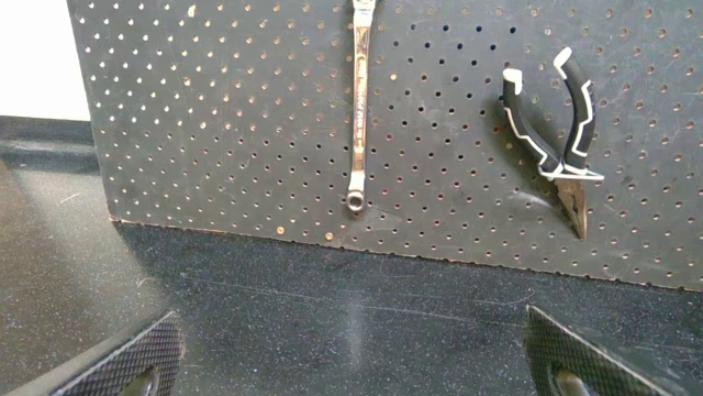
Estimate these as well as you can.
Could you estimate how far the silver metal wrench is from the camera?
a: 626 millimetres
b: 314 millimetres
b
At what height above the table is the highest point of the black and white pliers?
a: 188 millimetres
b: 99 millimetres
a
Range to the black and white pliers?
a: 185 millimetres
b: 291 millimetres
b
